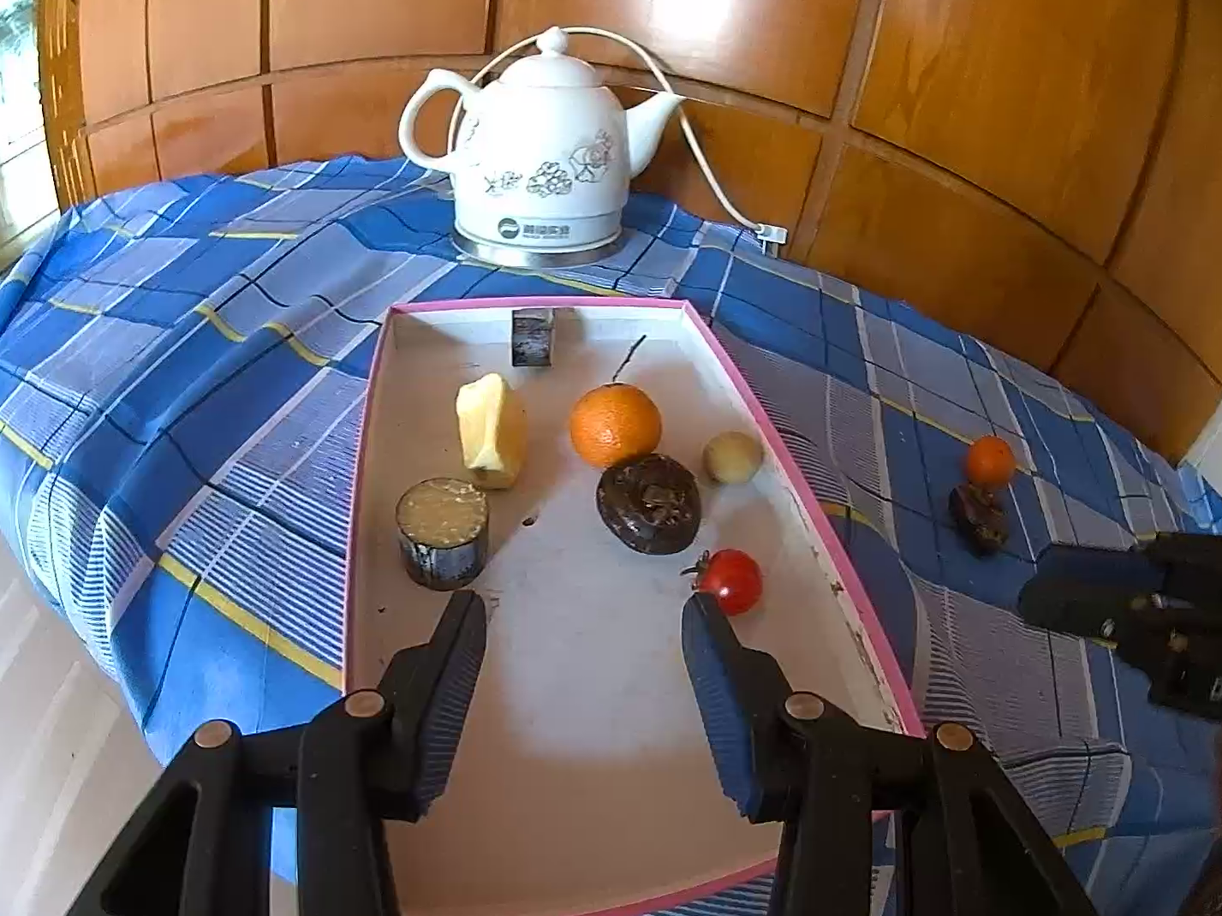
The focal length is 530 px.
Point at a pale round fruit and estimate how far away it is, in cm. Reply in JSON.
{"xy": [736, 453], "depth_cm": 24.0}
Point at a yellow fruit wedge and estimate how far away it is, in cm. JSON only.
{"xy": [492, 422], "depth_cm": 21.4}
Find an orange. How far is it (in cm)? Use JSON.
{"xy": [616, 422], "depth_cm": 22.7}
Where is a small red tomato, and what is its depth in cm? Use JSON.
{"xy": [730, 573], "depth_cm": 19.0}
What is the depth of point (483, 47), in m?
0.445
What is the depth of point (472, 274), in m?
0.378
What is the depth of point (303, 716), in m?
0.156
